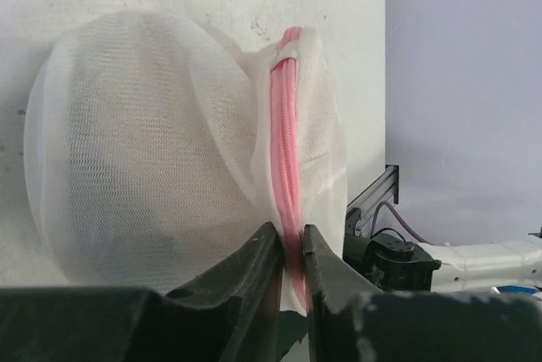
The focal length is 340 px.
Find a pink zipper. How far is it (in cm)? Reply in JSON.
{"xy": [284, 171], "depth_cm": 12.2}
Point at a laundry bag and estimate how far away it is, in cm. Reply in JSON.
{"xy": [186, 150], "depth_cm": 14.2}
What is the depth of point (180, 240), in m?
0.146
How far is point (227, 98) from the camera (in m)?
0.139
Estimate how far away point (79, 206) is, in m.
0.138
